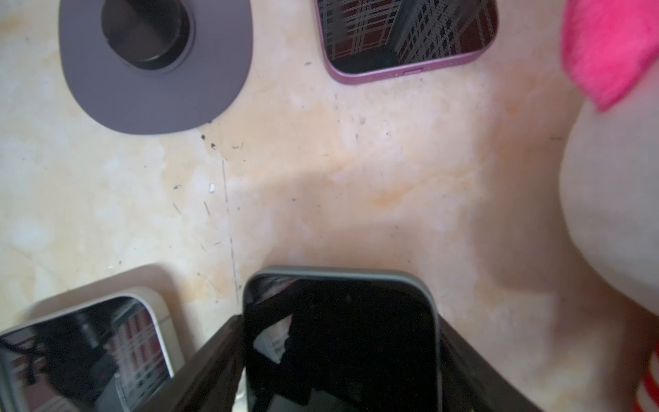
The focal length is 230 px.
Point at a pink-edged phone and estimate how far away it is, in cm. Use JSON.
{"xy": [383, 39], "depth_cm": 9.9}
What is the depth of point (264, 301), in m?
0.09
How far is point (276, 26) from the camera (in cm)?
10.1
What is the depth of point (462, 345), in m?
0.07
